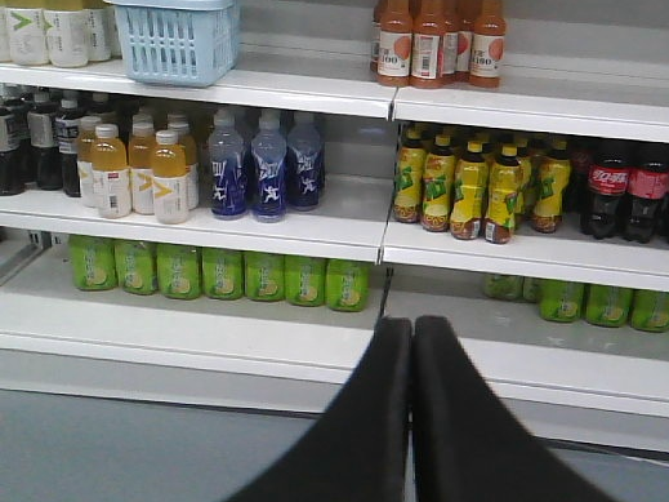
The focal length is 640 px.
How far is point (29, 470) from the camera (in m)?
1.208
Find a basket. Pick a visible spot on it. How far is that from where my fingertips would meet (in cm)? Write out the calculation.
Where the fingertips would meet: pixel (410, 364), depth ≈ 12.0 cm
Basket: pixel (172, 30), depth ≈ 109.2 cm
Forward = object depth - fingertip depth = 109.2 - 12.0 = 97.2 cm
Right of the fingertips ≈ -40.5 cm
Down from the fingertips ≈ -32.9 cm
Straight-line distance = sqrt(forward^2 + right^2 + down^2) = sqrt(97.2^2 + (-40.5)^2 + (-32.9)^2) = 110.3 cm
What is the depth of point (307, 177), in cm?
138.7
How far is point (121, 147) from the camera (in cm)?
126.8
